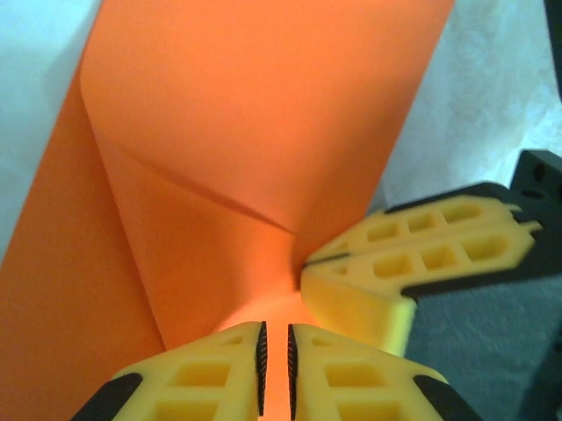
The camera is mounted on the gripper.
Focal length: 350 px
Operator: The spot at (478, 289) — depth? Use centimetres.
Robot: About 7.6 centimetres
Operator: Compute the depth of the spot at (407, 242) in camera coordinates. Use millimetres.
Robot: About 101 millimetres
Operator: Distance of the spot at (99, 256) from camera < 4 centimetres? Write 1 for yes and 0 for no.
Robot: 0
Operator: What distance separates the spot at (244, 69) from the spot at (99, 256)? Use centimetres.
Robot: About 5.9 centimetres
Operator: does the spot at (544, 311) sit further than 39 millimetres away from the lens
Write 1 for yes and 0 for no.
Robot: 1
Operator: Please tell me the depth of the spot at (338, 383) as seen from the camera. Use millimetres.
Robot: About 71 millimetres
